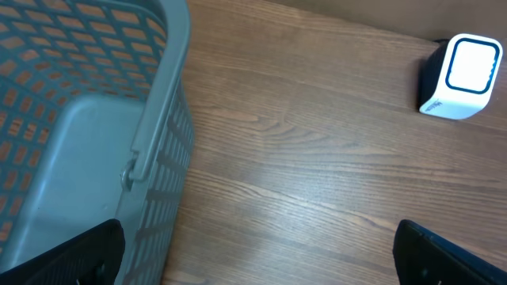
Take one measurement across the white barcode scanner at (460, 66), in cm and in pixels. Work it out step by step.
Physical size ~ 14.3 cm
Edges: (449, 118), (468, 34)
Size in the image = sqrt((468 - 449)**2 + (118 - 34)**2) = 86 px
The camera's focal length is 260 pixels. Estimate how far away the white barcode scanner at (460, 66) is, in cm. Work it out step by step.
Distance from the camera = focal length * physical size / size in the image = 260 * 14.3 / 86 = 43.2 cm
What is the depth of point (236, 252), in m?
0.419
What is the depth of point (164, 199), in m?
0.302
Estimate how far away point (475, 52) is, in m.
0.421
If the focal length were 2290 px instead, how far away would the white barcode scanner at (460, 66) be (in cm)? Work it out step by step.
Distance from the camera = focal length * physical size / size in the image = 2290 * 14.3 / 86 = 380.8 cm
